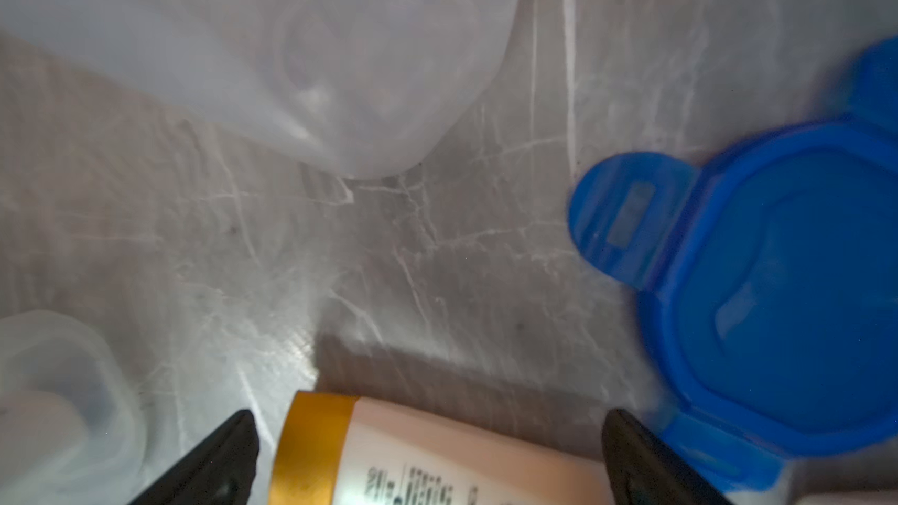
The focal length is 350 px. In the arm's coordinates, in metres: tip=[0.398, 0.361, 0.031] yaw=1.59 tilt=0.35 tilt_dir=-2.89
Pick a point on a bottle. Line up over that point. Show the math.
Bottle: pixel (389, 476)
Going straight down, the gripper lands at: (431, 426)
Error right in the picture ≈ -0.011 m
Error up in the picture ≈ -0.012 m
Picture right, in the arm's axes = (cos(yaw), sin(yaw)) = (cos(1.59), sin(1.59)) = (-0.019, 1.000)
Picture up, in the arm's axes = (-sin(yaw), cos(yaw)) = (-1.000, -0.019)
Move = error right × picture right + error up × picture up = -0.011 × (-0.019, 1.000) + (-0.012) × (-1.000, -0.019) = (0.012, -0.011) m
Goal = tip + move = (0.398, 0.361) + (0.012, -0.011) = (0.410, 0.350) m
Distance to move = √(0.012² + (-0.011)²) = 0.016 m
Lined up already (within 0.02 m)? 0.016 < 0.02, so yes
